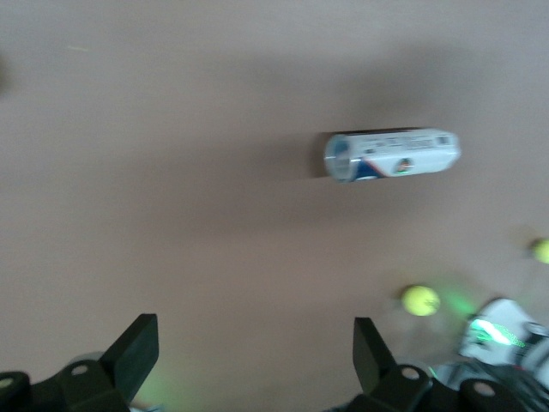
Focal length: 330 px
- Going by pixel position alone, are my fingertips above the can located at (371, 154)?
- no
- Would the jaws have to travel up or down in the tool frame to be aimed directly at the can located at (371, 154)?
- up
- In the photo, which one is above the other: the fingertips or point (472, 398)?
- the fingertips
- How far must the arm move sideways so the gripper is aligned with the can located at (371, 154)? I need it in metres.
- 0.149 m to the right
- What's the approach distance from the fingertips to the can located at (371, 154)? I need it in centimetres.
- roughly 34.0 cm
